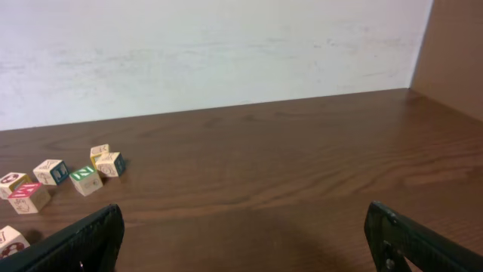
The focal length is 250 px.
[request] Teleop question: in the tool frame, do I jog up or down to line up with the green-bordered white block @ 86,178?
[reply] down
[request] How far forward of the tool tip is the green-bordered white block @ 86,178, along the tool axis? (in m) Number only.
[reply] 0.227
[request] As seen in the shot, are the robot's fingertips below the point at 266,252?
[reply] no
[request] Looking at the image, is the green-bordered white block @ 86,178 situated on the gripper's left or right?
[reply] left
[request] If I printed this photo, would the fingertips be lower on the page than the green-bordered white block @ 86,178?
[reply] yes
